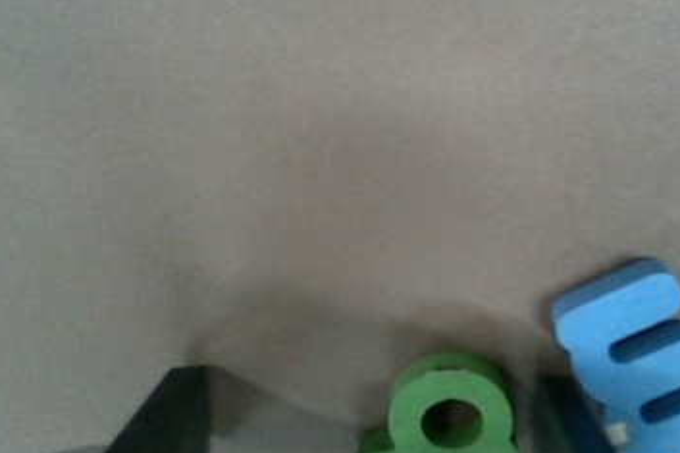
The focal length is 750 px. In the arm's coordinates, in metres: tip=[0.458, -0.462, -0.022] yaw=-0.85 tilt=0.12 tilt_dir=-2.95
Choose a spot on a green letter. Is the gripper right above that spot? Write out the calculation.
Green letter: pixel (444, 419)
Where the gripper would land: (369, 427)
Offset right in the image ~ 0.017 m
Offset up in the image ~ 0.012 m
Image right, in the arm's axes = (cos(yaw), sin(yaw)) = (cos(-0.85), sin(-0.85)) = (0.660, -0.751)
Image up, in the arm's axes = (-sin(yaw), cos(yaw)) = (0.751, 0.660)
Move = offset right * image right + offset up * image up = 0.017 * (0.660, -0.751) + 0.012 * (0.751, 0.660) = (0.020, -0.005) m
Target = tip + move = (0.458, -0.462) + (0.020, -0.005) = (0.478, -0.467) m
Distance to move = sqrt(0.020**2 + (-0.005)**2) = 0.021 m
Lined up (within 0.02 m)? 0.021 >= 0.02, so no
